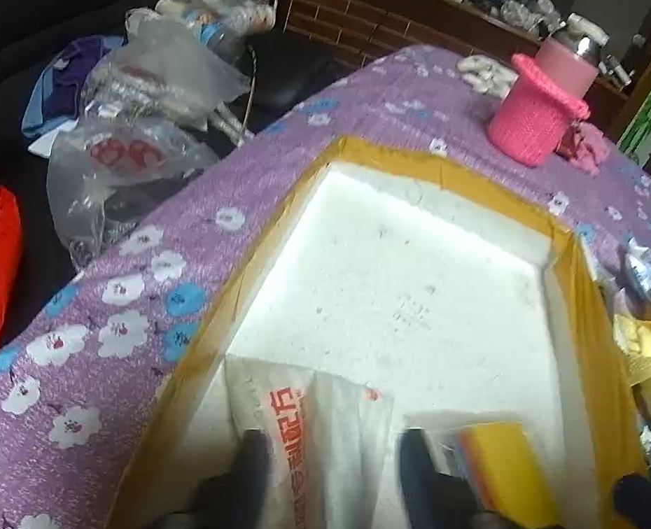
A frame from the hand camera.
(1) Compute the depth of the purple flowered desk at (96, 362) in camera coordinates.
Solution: 0.154 m.
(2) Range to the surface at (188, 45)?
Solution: 0.785 m.
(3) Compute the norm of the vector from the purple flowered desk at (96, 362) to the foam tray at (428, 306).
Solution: 0.171 m.
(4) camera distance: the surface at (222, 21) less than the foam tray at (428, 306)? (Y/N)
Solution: N.
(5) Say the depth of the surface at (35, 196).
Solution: 0.624 m.
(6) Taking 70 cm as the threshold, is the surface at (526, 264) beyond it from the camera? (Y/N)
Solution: N.
